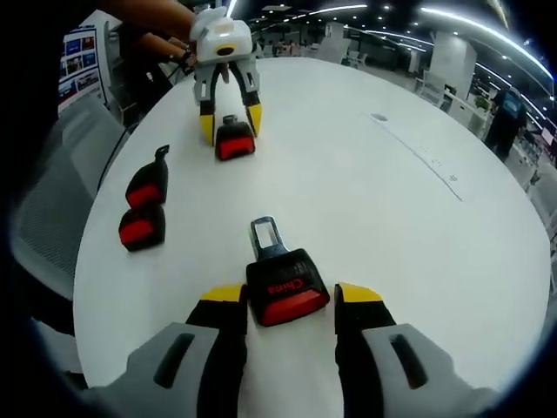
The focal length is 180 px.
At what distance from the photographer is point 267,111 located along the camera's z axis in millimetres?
364

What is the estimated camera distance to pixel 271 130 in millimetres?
308

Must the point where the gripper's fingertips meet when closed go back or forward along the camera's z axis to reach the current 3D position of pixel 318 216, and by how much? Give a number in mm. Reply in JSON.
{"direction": "forward", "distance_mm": 60}

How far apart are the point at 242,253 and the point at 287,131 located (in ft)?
0.772

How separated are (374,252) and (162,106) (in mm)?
816

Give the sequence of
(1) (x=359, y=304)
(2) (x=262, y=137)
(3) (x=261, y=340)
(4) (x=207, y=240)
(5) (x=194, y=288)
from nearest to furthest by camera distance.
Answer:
1. (1) (x=359, y=304)
2. (3) (x=261, y=340)
3. (5) (x=194, y=288)
4. (4) (x=207, y=240)
5. (2) (x=262, y=137)

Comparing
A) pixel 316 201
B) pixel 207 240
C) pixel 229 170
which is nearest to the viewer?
pixel 207 240

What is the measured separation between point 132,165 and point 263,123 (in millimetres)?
275

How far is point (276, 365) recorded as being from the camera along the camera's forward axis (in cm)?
9.6

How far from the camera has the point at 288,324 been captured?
0.387ft

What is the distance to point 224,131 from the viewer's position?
23.6 centimetres

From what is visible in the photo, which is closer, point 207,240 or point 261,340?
point 261,340

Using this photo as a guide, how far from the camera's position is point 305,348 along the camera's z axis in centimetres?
10.5

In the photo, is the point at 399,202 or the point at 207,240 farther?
the point at 399,202

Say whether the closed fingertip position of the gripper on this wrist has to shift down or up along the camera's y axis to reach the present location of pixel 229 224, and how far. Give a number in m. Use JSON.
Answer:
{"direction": "up", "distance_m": 0.046}

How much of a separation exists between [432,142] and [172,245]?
0.503 m

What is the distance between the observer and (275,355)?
3.99 inches

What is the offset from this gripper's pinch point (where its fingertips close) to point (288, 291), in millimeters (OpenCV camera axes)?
(-1, -9, -17)

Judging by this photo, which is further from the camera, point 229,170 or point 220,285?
point 229,170

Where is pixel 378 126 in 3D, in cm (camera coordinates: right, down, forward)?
(20.4, -17.6, 33.4)

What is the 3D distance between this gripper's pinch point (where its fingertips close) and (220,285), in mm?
58

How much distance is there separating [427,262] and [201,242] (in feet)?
0.763

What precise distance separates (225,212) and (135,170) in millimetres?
230

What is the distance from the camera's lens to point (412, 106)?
448 mm

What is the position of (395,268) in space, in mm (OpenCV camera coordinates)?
(105, 57, 144)

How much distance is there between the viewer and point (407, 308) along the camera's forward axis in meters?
0.117

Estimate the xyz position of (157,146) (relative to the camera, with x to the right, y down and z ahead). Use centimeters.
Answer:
(-25.8, -12.6, 30.0)
